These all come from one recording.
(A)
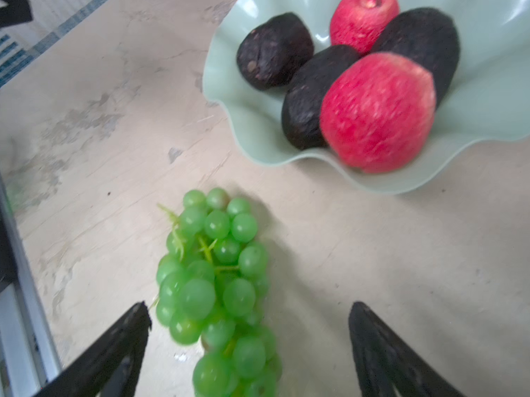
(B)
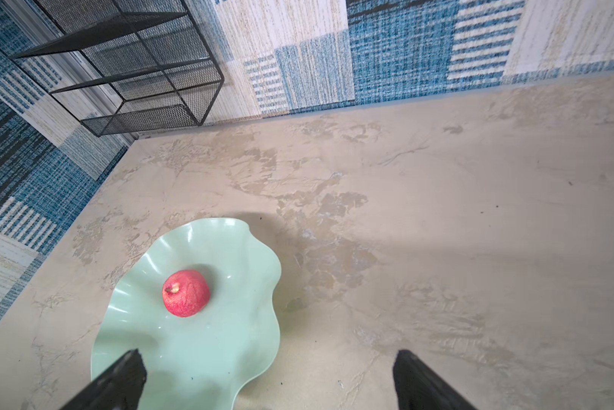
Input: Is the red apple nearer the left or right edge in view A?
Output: right
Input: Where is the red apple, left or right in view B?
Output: left
